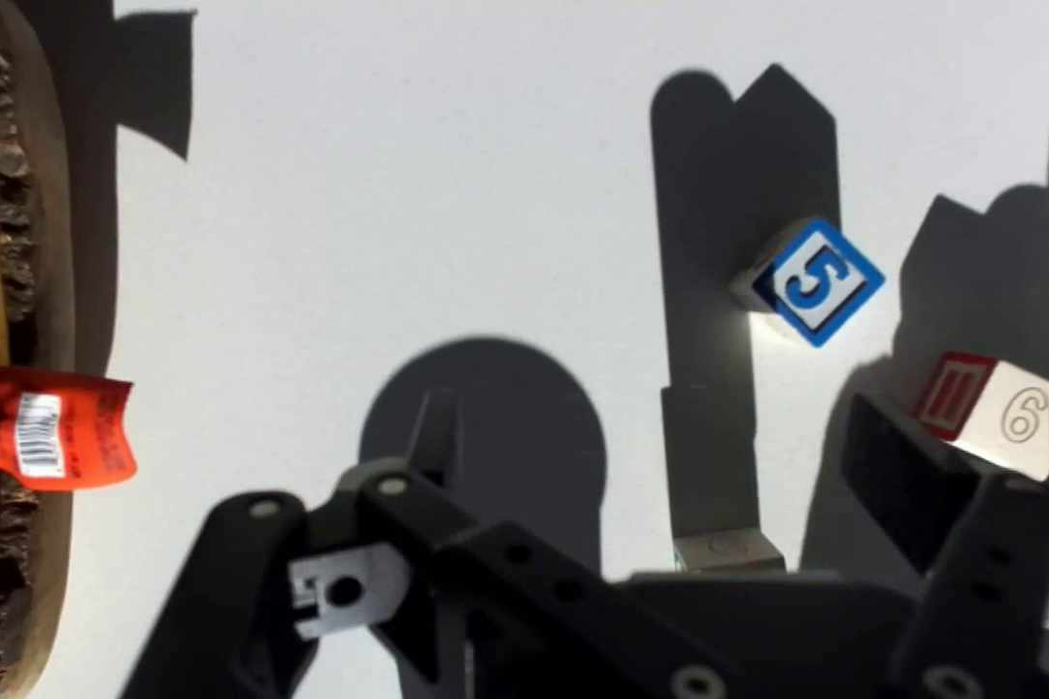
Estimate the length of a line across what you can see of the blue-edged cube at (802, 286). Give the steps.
Actual size ~ 3.2 cm
Edge pixels: (769, 320), (848, 241)
Size in pixels = sqrt((848 - 769)**2 + (320 - 241)**2) = 112 px
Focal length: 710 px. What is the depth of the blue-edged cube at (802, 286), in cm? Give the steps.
Depth = focal length * actual size / size in pixels = 710 * 3.2 / 112 = 20.3 cm
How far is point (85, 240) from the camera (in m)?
0.249
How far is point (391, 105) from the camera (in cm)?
24.3
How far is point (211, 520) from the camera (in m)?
0.106
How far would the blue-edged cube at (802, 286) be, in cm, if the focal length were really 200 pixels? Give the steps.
Depth = focal length * actual size / size in pixels = 200 * 3.2 / 112 = 5.7 cm
